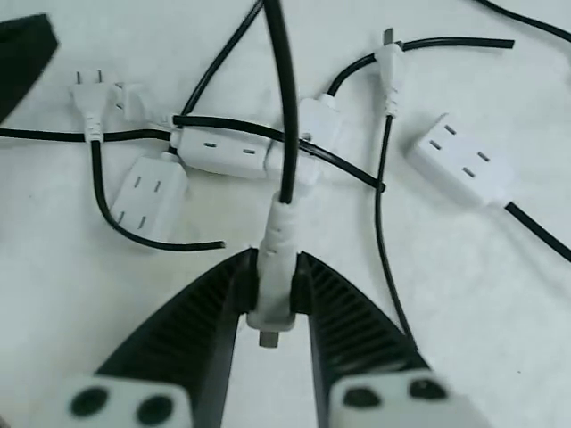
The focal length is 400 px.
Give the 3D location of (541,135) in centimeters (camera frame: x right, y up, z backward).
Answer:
(14.9, 4.2, -23.3)

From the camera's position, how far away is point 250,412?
0.205 m

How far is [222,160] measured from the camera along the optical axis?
0.734 ft

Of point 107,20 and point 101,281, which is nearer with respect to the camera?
point 101,281

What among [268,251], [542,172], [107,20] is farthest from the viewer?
[107,20]

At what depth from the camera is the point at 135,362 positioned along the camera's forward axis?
8.4 cm

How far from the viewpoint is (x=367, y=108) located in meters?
0.246

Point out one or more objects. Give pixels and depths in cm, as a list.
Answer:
- plug (275, 268): 12.5 cm

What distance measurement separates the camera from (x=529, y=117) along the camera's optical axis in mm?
237

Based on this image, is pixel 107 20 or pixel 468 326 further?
pixel 107 20

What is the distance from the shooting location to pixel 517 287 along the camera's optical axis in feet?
0.692

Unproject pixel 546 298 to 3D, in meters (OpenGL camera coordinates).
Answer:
(0.136, -0.046, -0.208)

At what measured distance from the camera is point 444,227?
0.222m

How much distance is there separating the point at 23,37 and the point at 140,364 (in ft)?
0.478

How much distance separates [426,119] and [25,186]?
246 mm

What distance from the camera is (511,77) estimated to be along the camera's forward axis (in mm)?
245

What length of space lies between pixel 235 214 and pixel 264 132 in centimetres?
5.0

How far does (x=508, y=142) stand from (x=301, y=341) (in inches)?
6.39
